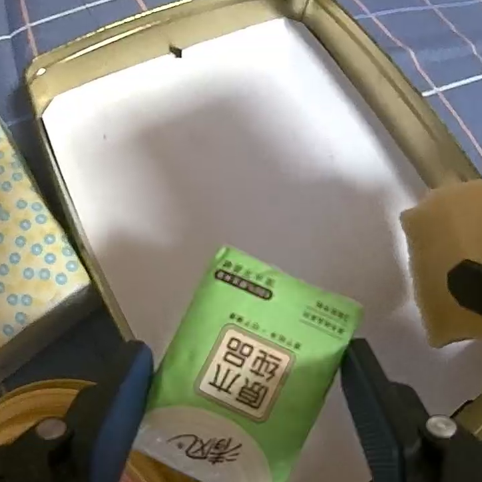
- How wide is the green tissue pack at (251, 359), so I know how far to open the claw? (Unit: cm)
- 4.6 cm
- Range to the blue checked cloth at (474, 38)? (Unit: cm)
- 31.5 cm
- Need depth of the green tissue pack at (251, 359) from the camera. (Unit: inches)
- 4.2 in
